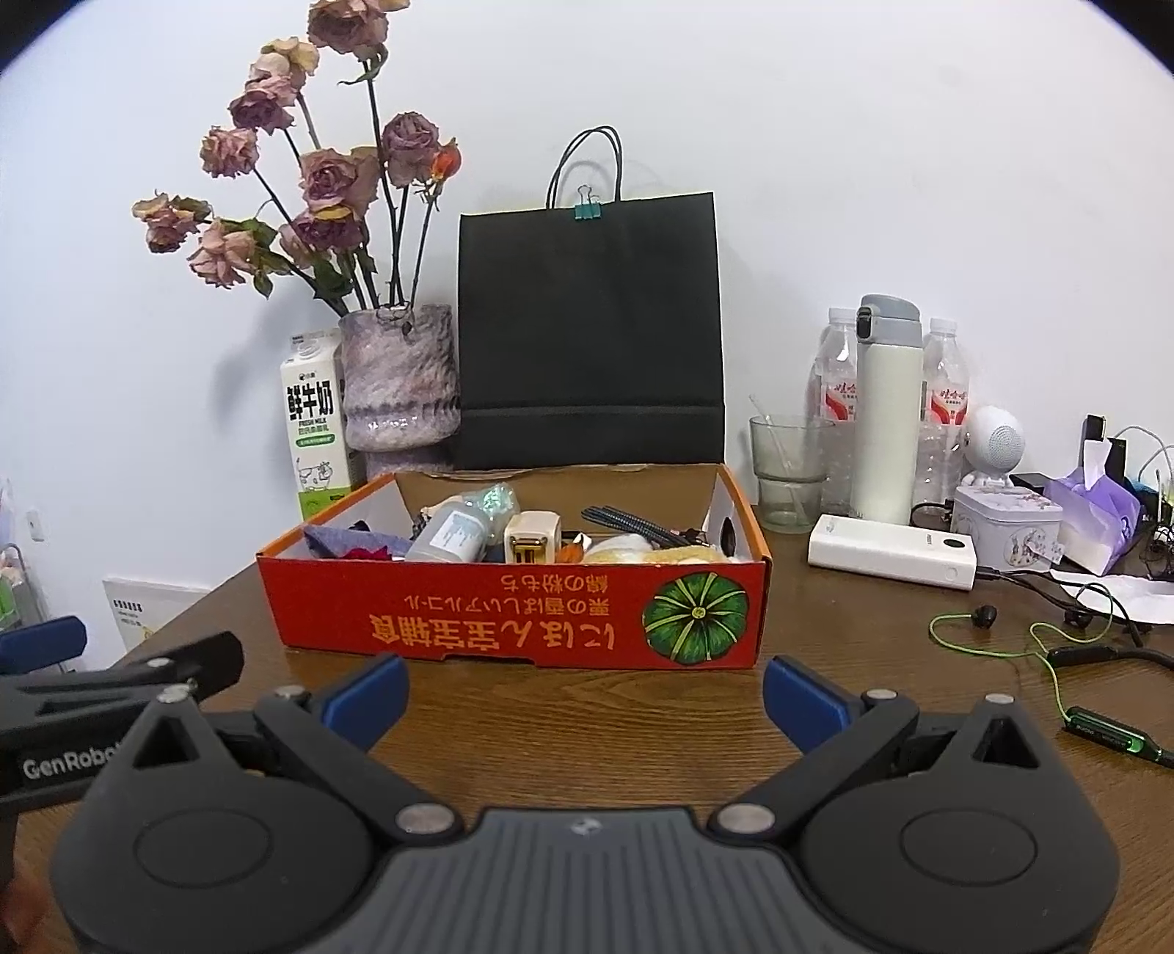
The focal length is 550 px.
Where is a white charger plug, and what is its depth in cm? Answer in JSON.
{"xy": [528, 539], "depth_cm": 35.2}
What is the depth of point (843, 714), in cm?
9.2
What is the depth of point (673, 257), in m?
0.45
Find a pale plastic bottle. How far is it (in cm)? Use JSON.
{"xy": [447, 536], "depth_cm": 35.5}
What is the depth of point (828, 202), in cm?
49.7
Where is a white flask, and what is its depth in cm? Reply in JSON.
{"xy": [887, 412], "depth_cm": 43.1}
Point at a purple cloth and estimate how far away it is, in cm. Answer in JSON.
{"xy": [352, 544], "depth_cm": 38.9}
